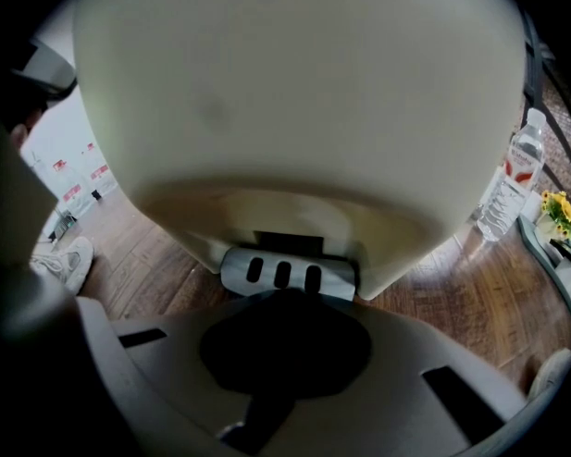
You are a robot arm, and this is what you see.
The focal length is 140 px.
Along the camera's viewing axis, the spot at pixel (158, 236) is 15.4 centimeters out.
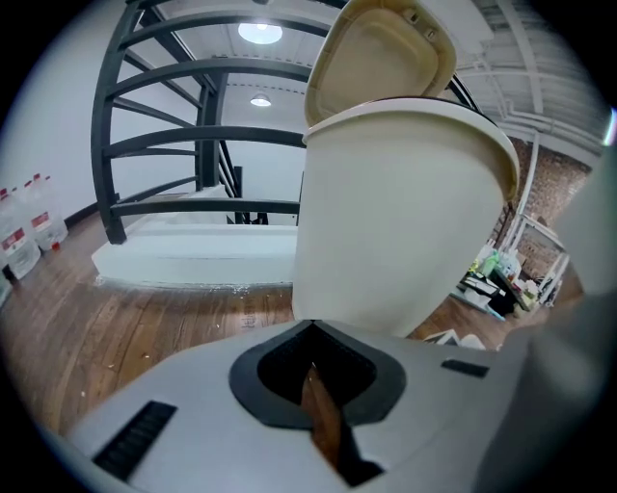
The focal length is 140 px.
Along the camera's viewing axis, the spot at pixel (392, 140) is 7.4 centimeters out.
